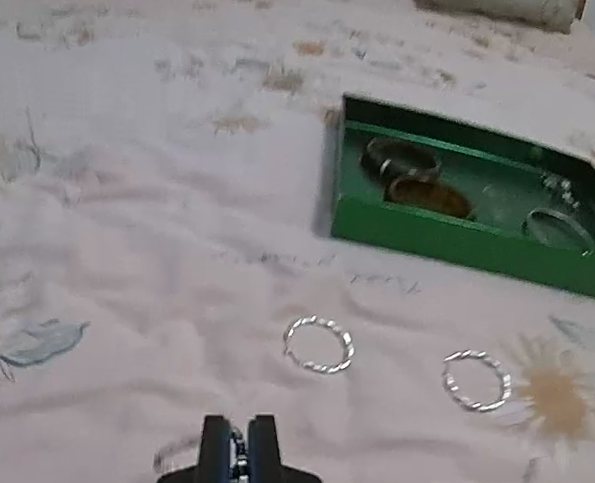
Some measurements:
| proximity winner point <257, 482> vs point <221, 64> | Point <257, 482> |
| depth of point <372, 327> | 11.3 in |
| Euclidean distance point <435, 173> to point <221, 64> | 13.3 in |
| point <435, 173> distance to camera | 17.4 in |
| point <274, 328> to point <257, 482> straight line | 7.4 in |
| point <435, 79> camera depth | 28.6 in |
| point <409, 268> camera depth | 13.3 in |
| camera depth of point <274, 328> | 10.9 in |
